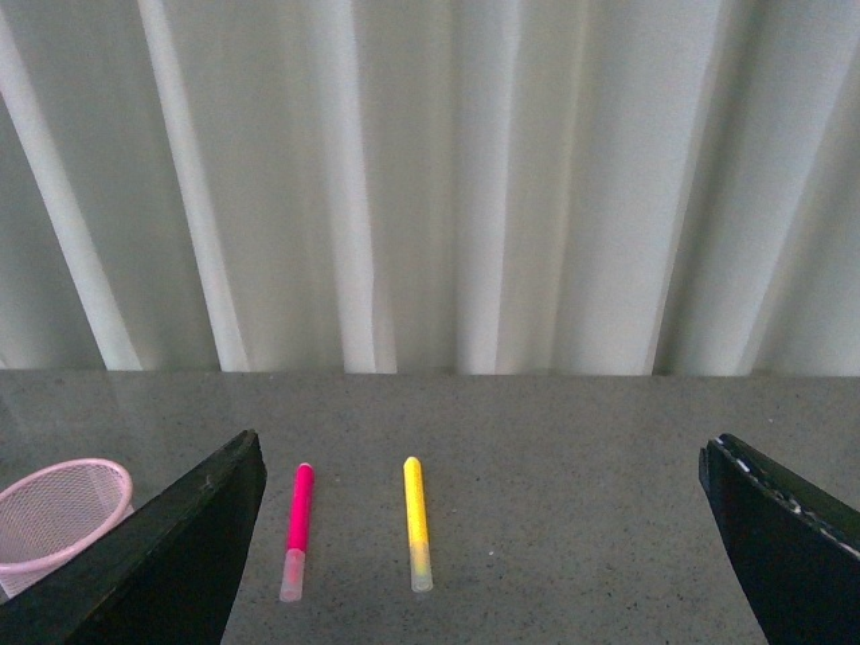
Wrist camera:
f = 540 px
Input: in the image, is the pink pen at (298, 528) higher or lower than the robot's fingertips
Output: Lower.
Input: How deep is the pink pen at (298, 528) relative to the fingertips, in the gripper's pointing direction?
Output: 21.5 centimeters.
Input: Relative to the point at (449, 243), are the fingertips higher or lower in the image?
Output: Lower.
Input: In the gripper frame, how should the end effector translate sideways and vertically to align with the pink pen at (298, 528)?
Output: Left 11.5 centimeters, then down 28.5 centimeters.
